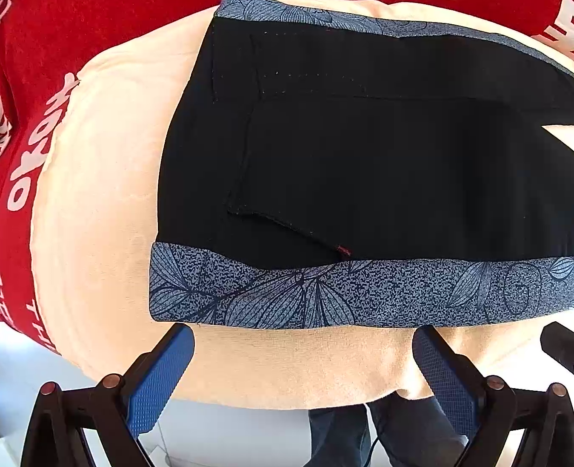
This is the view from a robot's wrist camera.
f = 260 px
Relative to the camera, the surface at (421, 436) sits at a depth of 13.5 in.
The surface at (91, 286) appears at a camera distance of 9.0 in.
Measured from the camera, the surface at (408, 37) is 10.2 in away.
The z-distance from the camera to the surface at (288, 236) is 7.6 in.
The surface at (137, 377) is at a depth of 2.7 in.
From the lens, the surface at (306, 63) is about 9.6 in away.
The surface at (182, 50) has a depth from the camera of 11.6 in.
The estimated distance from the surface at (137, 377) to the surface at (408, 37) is 17.2 in.
